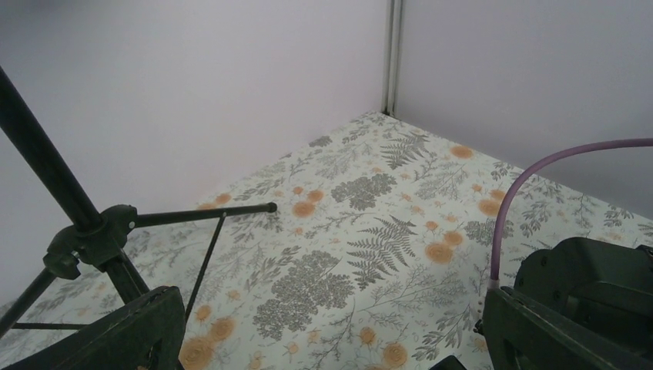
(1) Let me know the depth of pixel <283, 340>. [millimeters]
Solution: Approx. 414 mm.
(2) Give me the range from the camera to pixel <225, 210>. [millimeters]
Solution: Approx. 453 mm.
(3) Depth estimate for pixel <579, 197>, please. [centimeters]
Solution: Approx. 58.3 cm.
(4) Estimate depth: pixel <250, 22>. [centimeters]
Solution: Approx. 54.2 cm.
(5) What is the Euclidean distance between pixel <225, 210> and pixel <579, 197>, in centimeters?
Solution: Approx. 59.9 cm.
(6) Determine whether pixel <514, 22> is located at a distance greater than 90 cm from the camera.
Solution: No.
